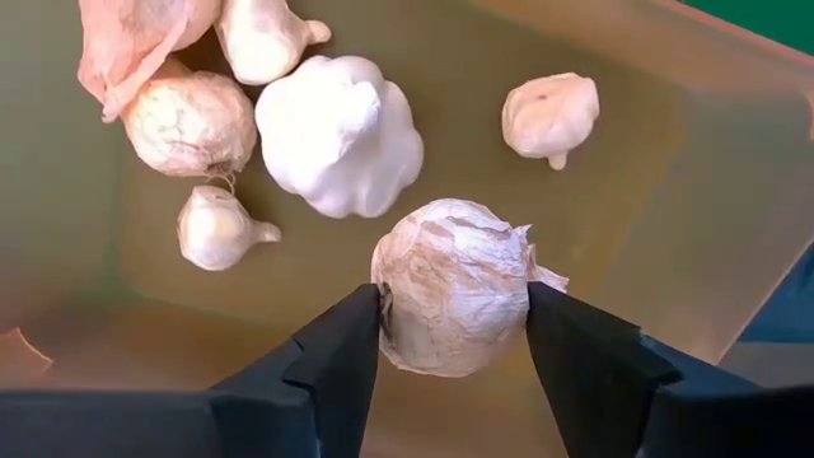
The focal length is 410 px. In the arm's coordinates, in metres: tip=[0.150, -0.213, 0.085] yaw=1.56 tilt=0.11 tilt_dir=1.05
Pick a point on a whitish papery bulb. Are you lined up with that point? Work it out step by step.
Whitish papery bulb: pixel (454, 284)
Going straight down, the gripper lands at: (448, 305)
Offset right in the picture: about 0.000 m
Offset up in the picture: about 0.011 m
Picture right, in the arm's axes = (cos(yaw), sin(yaw)) = (cos(1.56), sin(1.56)) = (0.011, 1.000)
Picture up, in the arm's axes = (-sin(yaw), cos(yaw)) = (-1.000, 0.011)
Move = offset right * picture right + offset up * picture up = 0.000 * (0.011, 1.000) + 0.011 * (-1.000, 0.011) = (-0.011, 0.000) m
Goal = tip + move = (0.150, -0.213) + (-0.011, 0.000) = (0.139, -0.213) m
Length of the move = sqrt((-0.011)^2 + 0.000^2) = 0.011 m
Lined up (within 0.02 m)? 0.011 < 0.02, so yes
